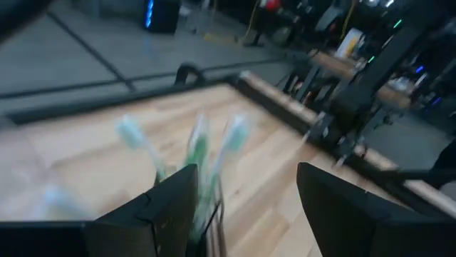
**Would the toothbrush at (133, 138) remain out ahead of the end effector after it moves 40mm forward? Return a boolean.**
True

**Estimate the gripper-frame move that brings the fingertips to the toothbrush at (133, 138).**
Left: 9.5cm, then down: 2.0cm, then forward: 9.2cm.

